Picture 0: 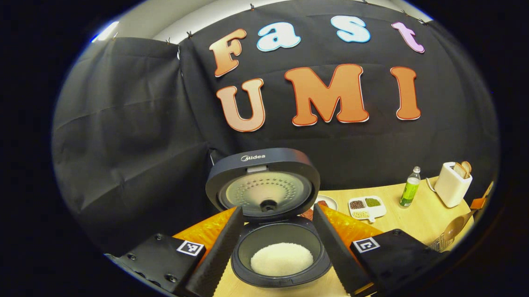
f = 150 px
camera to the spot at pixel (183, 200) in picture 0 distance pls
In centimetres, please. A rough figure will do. 77 centimeters
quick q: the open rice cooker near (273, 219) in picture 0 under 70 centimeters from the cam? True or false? True
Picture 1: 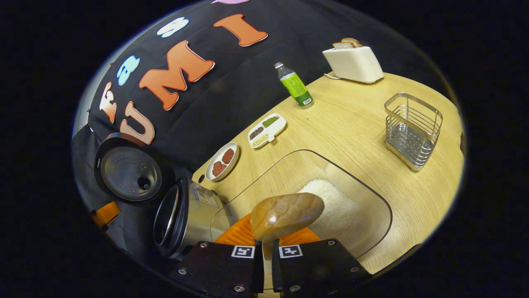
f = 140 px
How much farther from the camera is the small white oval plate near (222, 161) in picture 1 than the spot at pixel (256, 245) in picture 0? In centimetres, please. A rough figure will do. 19 centimeters
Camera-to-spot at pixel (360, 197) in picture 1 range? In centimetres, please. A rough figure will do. 16 centimeters
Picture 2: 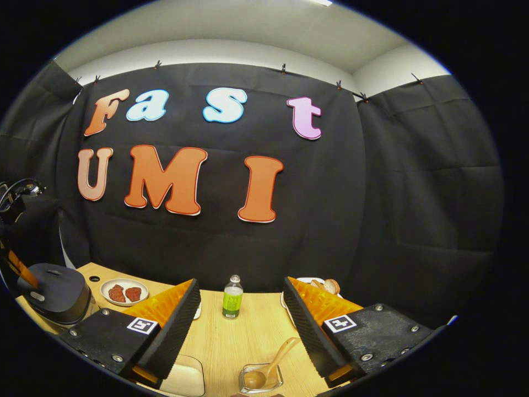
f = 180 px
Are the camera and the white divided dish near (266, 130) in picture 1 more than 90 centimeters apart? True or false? False
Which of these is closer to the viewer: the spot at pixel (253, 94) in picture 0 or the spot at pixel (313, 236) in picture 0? The spot at pixel (313, 236) in picture 0
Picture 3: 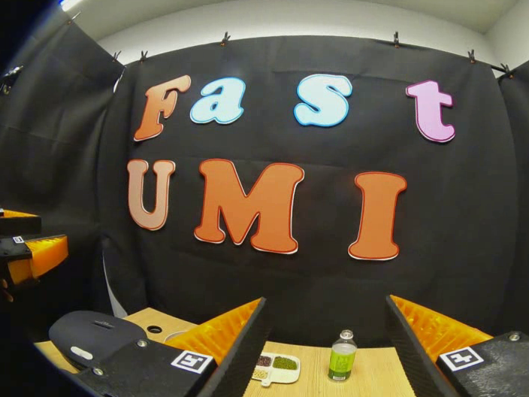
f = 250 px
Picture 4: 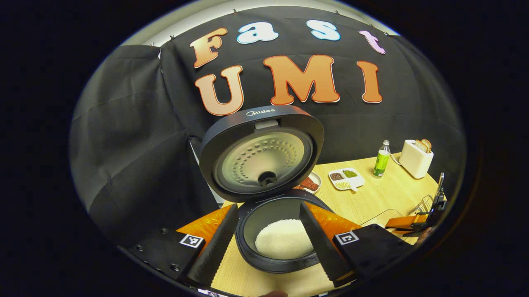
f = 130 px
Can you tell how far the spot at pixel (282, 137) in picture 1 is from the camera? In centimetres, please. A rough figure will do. 40 centimeters
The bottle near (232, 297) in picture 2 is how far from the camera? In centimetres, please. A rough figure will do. 45 centimeters
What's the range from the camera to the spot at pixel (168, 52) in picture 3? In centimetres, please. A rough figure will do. 95 centimeters
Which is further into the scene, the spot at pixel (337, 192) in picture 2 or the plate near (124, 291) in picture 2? The spot at pixel (337, 192) in picture 2
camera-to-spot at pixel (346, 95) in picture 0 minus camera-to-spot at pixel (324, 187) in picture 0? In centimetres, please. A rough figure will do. -19 centimeters
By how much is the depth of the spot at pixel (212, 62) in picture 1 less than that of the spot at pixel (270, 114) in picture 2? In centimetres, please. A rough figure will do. 32 centimeters
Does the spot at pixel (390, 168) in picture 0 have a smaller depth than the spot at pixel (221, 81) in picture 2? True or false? True
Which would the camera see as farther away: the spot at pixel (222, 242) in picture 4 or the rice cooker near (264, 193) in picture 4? The rice cooker near (264, 193) in picture 4
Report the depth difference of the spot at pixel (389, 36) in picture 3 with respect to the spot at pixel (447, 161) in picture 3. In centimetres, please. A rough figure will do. 27 centimeters
